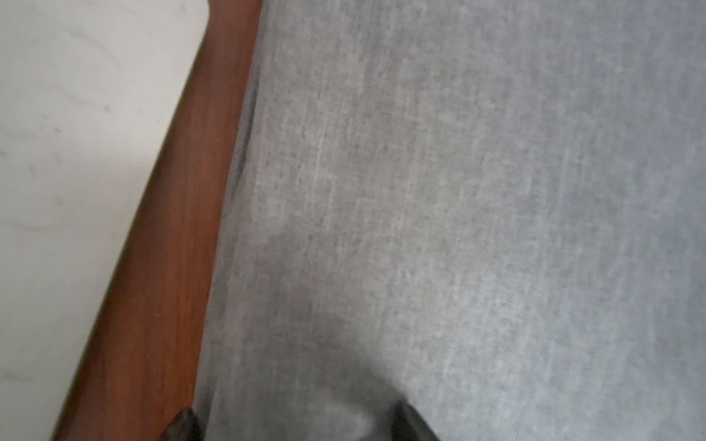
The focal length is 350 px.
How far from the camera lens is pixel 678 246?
0.410ft

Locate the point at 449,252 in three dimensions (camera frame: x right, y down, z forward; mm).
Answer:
(24, 8, 97)

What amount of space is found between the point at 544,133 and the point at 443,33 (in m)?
0.037

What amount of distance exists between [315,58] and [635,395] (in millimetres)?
131

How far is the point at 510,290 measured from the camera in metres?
0.102

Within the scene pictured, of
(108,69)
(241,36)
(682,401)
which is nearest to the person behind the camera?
(108,69)

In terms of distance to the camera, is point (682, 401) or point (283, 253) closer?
point (283, 253)

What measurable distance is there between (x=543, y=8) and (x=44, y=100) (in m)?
0.132

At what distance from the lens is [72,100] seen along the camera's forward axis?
8.1 cm

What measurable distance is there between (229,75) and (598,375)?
0.449 feet

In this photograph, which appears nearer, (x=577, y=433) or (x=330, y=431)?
(x=330, y=431)

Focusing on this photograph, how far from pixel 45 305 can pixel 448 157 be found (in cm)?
10.7

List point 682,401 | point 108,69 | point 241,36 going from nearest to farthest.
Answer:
point 108,69 → point 241,36 → point 682,401

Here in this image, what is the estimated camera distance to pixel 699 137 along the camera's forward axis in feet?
0.414

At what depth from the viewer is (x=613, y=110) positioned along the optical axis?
111 millimetres

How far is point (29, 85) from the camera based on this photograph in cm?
7.7

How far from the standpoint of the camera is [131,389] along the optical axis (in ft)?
0.312

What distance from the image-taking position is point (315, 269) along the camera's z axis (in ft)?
0.291

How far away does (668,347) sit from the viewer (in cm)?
12.5

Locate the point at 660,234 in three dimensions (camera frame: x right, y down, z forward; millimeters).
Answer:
(90, 4, 121)

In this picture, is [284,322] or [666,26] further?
[666,26]

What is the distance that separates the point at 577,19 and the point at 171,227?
4.98 inches

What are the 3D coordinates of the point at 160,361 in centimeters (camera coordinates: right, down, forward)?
(-5.8, 4.0, 9.8)
